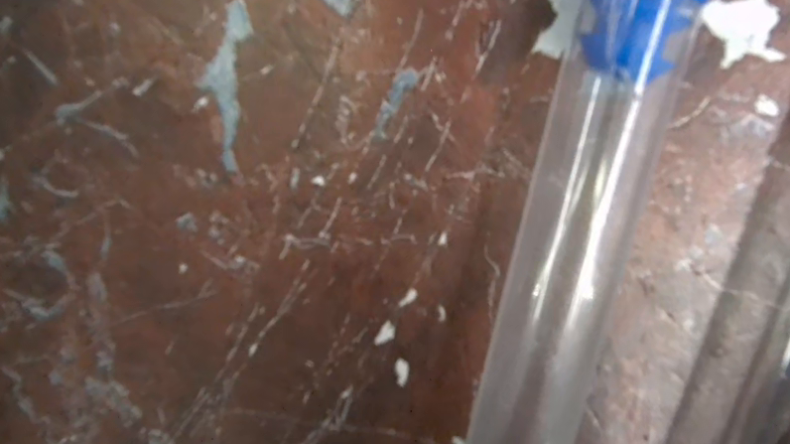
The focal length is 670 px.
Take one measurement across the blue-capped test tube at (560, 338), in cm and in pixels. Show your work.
Actual span: about 1.6 cm
Edges: (497, 320), (599, 350)
Apparent span = sqrt((599 - 497)^2 + (350 - 320)^2) = 106 px
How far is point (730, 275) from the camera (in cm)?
10.0
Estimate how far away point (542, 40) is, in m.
0.094
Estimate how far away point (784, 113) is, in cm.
9.6
